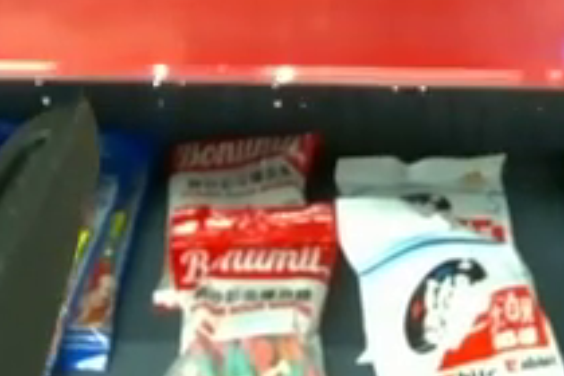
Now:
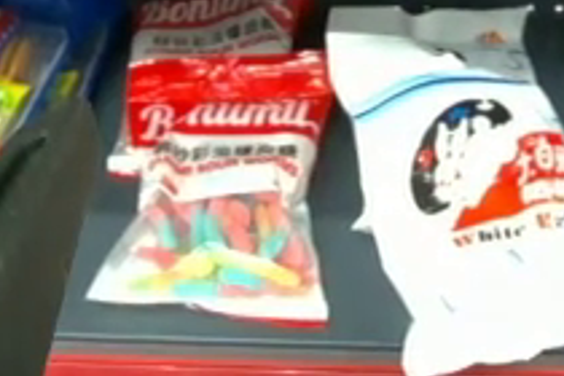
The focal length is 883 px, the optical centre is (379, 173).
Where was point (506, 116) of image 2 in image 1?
[482, 274]
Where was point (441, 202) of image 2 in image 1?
[429, 344]
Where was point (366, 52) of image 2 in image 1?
[369, 213]
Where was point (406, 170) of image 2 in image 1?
[401, 317]
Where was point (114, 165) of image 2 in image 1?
[158, 298]
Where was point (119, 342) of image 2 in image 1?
out of view
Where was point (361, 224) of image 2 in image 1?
[364, 359]
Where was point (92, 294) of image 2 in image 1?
out of view
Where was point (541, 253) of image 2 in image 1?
out of view
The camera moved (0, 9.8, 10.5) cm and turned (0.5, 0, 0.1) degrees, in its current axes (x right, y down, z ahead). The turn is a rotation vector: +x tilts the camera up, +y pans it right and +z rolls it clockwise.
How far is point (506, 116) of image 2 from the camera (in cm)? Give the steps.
In image 1: (482, 274)
Lens distortion: small
With the camera's turn undone = (482, 274) rotated by (-0.5, 0, -0.1) degrees = (482, 282)
Shift in y = 282 - 116 = 166 px
Pixels from centre = 282 - 173 = 109 px
Depth = (focal length · move down - pixels from centre · move ahead) / shift = (883 · 9.8 - 109 · 10.5) / 166 = (8653.4 - 1144.5) / 166 = 7508.9 / 166 = 45.2 cm
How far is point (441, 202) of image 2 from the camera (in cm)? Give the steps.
In image 1: (429, 344)
Lens distortion: small
With the camera's turn undone = (429, 344) rotated by (-0.5, 0, -0.1) degrees = (429, 352)
Shift in y = 352 - 202 = 150 px
Pixels from centre = 352 - 173 = 179 px
Depth = (focal length · move down - pixels from centre · move ahead) / shift = (883 · 9.8 - 179 · 10.5) / 150 = (8653.4 - 1879.5) / 150 = 6773.9 / 150 = 45.2 cm
